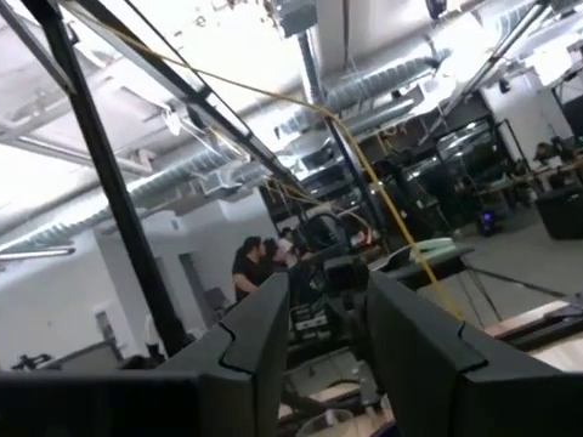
how far behind point x=424, y=277, depth-wise, is point x=113, y=284?
A: 1.60 m B: 0.76 m C: 3.34 m D: 6.99 m
C: 3.34 m

Depth check: is point x=499, y=176 in front of point x=163, y=23 from the camera's point of view?
A: No B: Yes
A: No

Point x=304, y=27 is how far from the camera?
A: 3.27 m B: 1.92 m
A: 3.27 m

From this vantage point, how far off is point x=493, y=237?
A: 11.01 m B: 1.13 m C: 5.15 m D: 2.41 m
C: 5.15 m

How far does the camera sit from point x=493, y=92?
A: 10.32 m B: 2.22 m C: 4.79 m D: 1.03 m
C: 4.79 m

Find the real distance, not the image one, between point x=493, y=237 and point x=424, y=277.
A: 19.03 m B: 7.41 m C: 11.87 m D: 4.62 m
D: 4.62 m

How far are point x=304, y=27 and point x=113, y=284 from each other?
A: 2.37 m B: 4.88 m C: 3.40 m D: 1.65 m
C: 3.40 m

